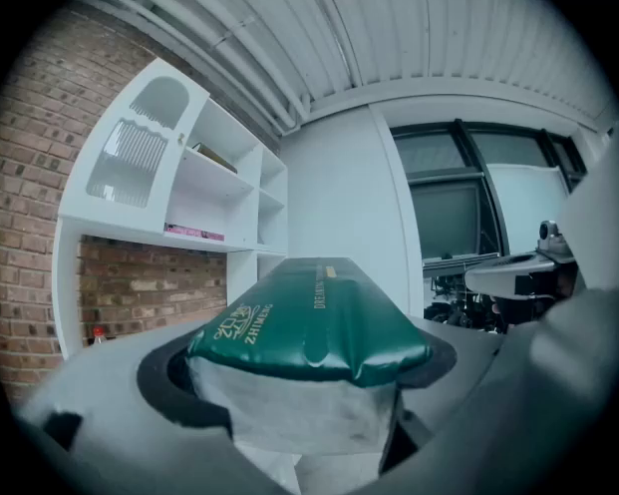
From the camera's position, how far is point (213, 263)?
0.788 meters

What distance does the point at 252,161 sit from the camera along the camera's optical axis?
2.527 ft

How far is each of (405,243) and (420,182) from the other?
0.700 m

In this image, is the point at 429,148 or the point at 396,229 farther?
the point at 429,148

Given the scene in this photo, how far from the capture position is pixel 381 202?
41.57 inches

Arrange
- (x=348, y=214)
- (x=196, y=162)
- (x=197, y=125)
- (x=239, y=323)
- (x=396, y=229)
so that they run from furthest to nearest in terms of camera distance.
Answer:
1. (x=348, y=214)
2. (x=396, y=229)
3. (x=197, y=125)
4. (x=196, y=162)
5. (x=239, y=323)

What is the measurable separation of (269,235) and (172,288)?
657 millimetres

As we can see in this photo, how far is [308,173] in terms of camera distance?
4.479 ft

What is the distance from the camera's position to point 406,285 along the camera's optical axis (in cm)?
92.8

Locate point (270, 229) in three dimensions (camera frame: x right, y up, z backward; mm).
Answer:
(-269, 128, -1015)

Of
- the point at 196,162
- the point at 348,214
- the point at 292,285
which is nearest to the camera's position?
the point at 292,285

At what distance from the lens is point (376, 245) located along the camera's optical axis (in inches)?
41.33

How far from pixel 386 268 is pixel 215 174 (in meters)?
1.162

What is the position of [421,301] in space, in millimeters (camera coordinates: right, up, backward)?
(757, -372, -860)

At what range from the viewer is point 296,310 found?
3.02 inches

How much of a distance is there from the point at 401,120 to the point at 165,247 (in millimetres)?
2274

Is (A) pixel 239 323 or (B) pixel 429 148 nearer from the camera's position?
(A) pixel 239 323

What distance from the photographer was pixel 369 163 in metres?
1.119

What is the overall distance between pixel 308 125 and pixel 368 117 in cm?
67.8

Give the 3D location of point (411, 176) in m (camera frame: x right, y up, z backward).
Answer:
(0.949, 0.659, -1.167)

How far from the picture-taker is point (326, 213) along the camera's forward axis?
124.8cm

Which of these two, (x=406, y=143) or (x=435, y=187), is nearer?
(x=435, y=187)

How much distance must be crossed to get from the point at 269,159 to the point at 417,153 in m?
1.500
